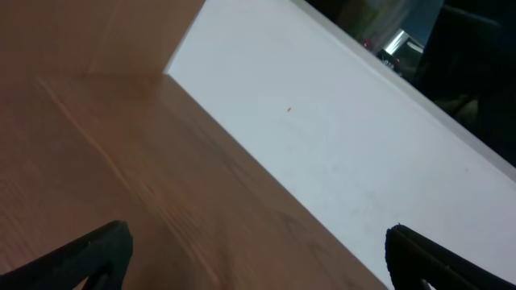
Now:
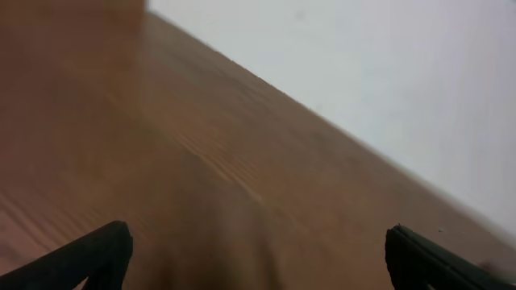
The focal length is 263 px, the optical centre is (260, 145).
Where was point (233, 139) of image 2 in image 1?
[207, 218]
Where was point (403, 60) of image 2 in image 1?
[369, 171]
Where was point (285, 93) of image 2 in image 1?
[267, 172]
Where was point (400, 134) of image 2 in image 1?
[359, 232]
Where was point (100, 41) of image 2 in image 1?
[118, 105]
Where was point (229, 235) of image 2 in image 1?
out of view
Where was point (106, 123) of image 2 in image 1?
[103, 191]
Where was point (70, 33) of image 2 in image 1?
[96, 95]
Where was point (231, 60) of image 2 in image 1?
[228, 132]
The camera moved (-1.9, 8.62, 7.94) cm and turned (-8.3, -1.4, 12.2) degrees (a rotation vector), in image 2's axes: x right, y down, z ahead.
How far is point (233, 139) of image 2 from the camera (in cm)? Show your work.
Match in image 1: (207, 218)
Lens distortion: small
With the camera's turn undone = (207, 218) rotated by (8.3, 1.4, -12.2) degrees = (227, 187)
Disparity in y = 187 − 139 = 48 px
Pixels from centre = 187 − 145 = 42 px
Depth = (focal length × move down − pixels from centre × move ahead) / disparity = (263 × 8.62 − 42 × 7.94) / 48 = (2267.06 − 333.48) / 48 = 1933.58 / 48 = 40.3 cm
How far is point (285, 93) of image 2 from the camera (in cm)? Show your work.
Match in image 1: (267, 172)
Lens distortion: small
With the camera's turn undone = (267, 172) rotated by (8.3, 1.4, -12.2) degrees = (275, 131)
Disparity in y = 131 − 93 = 38 px
Pixels from centre = 131 − 145 = -14 px
Depth = (focal length × move down − pixels from centre × move ahead) / disparity = (263 × 8.62 − (-14) × 7.94) / 38 = (2267.06 − (-111.16)) / 38 = 2378.22 / 38 = 62.6 cm
